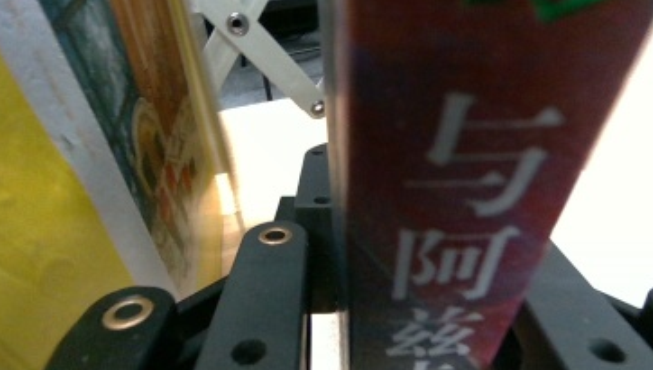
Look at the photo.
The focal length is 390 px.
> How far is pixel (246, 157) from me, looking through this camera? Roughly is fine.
Approx. 26 cm.
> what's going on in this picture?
a close-up of a dark red book spine with pale chinese characters between black gripper parts, with a yellow and illustrated item on the left and a pale crisscross frame behind.
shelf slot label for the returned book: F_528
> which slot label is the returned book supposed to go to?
F_528
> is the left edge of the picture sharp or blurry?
a bit blurry
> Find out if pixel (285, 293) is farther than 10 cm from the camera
No.
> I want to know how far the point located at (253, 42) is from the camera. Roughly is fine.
Approx. 17 cm.
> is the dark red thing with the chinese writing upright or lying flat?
it's standing upright.
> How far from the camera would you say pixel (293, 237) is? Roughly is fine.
Approx. 8 cm.
